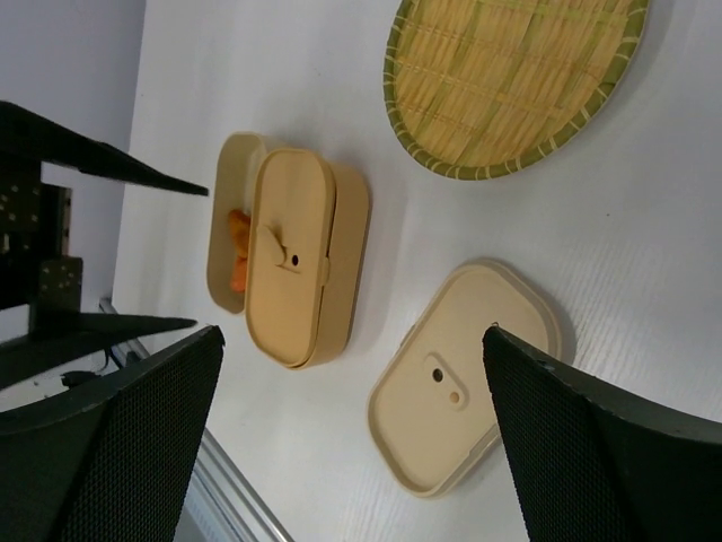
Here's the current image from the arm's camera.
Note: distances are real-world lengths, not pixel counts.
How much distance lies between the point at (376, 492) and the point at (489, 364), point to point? ~28.8 cm
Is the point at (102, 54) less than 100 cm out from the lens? Yes
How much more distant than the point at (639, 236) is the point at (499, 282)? ~5.1 cm
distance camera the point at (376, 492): ~38.4 cm
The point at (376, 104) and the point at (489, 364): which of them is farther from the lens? The point at (376, 104)
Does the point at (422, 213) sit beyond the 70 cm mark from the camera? No
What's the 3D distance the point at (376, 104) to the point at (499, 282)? ~19.1 cm
